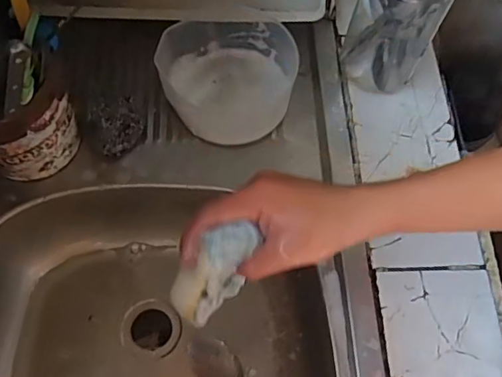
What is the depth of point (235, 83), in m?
0.56
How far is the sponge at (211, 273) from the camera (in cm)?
36.9
